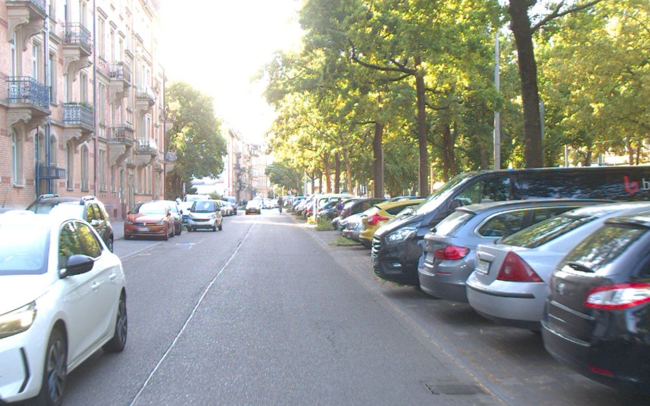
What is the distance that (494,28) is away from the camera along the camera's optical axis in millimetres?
21769

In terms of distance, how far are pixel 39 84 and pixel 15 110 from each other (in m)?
4.97

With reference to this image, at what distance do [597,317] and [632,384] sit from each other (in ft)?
1.61

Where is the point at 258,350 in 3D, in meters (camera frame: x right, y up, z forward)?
(-0.71, -1.49, 8.58)

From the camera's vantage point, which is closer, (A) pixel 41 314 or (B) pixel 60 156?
(A) pixel 41 314

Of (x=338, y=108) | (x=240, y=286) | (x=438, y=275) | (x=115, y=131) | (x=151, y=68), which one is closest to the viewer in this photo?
(x=438, y=275)

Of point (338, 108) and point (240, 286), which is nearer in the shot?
point (240, 286)

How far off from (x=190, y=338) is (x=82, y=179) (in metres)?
34.9

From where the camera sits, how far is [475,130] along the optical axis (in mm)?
50829

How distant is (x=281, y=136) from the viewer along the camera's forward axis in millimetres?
64199

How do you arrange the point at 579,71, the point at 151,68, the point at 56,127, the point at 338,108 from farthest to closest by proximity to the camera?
1. the point at 151,68
2. the point at 338,108
3. the point at 56,127
4. the point at 579,71

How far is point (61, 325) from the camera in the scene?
6.17 m

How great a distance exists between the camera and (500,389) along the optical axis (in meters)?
6.89

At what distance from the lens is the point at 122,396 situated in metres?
6.50

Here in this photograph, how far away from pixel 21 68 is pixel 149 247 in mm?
9546

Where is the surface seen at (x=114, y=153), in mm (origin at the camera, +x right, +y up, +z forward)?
(-12793, 2885, 48854)

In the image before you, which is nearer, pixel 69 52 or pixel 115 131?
pixel 69 52

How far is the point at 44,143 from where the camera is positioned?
34798mm

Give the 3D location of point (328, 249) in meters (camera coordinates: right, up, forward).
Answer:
(0.11, -1.40, 25.84)

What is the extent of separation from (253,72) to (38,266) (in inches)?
1361

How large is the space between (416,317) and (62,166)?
2990cm

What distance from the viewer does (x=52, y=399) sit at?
231 inches

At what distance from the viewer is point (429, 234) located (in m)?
11.1
